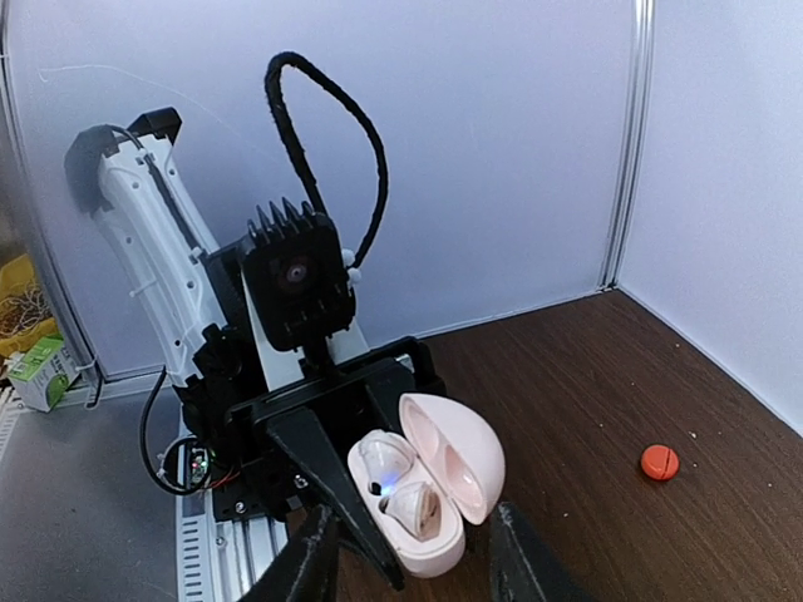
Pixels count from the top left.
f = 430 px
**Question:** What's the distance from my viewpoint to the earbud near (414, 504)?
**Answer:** The camera is 10.2 centimetres from the earbud near (414, 504).

